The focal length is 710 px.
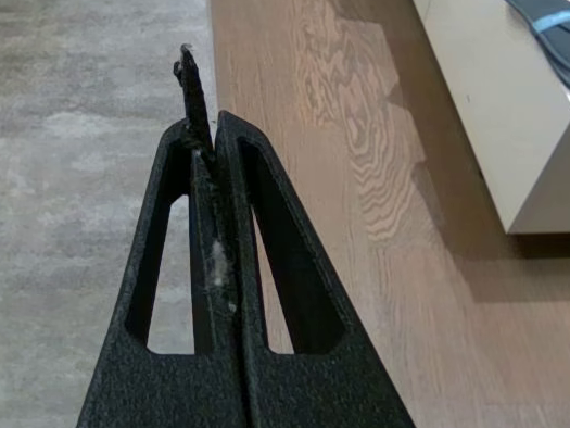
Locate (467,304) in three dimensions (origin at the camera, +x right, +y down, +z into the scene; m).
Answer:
(0.309, 0.155, 1.323)

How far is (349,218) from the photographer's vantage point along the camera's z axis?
4.636 feet

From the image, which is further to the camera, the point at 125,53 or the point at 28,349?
the point at 125,53

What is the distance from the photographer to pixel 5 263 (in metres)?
1.255

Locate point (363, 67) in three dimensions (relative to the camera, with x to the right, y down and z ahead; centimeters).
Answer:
(17.5, -34.2, 168.5)

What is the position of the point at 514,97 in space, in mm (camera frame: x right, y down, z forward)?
(363, -192, 1219)

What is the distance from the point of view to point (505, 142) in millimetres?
1262

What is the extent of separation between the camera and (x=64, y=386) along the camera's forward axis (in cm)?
113.3

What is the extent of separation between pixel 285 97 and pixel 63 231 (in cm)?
59.0

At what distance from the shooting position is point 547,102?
1116 mm

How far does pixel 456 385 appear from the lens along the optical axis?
122.8 cm

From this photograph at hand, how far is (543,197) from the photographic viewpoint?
1.227 metres

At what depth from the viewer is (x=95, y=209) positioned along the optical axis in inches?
53.28

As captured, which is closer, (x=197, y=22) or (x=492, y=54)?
(x=492, y=54)

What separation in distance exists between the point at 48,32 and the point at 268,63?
54.8cm

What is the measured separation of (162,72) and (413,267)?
2.310ft

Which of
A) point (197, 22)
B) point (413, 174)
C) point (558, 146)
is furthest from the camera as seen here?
point (197, 22)

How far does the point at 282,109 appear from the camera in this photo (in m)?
1.574

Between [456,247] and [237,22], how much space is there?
2.526 ft

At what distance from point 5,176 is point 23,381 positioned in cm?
45.1

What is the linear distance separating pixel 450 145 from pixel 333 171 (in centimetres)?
26.0

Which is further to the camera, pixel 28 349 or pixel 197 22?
pixel 197 22

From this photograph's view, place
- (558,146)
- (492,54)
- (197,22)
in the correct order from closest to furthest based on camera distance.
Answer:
1. (558,146)
2. (492,54)
3. (197,22)
